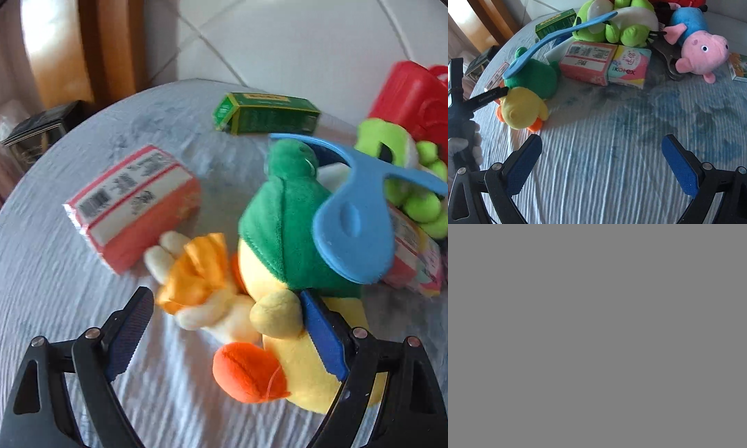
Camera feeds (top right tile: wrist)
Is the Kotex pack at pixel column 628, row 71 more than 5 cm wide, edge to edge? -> yes
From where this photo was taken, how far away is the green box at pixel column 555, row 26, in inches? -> Close to 16.6 in.
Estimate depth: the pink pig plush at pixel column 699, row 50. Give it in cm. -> I'd estimate 21.8 cm.
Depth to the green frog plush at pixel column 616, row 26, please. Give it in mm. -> Its depth is about 257 mm.
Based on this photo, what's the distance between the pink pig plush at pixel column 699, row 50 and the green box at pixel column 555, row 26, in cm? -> Straight line: 41.4 cm.
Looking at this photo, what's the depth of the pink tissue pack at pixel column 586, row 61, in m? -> I'd estimate 0.284 m.
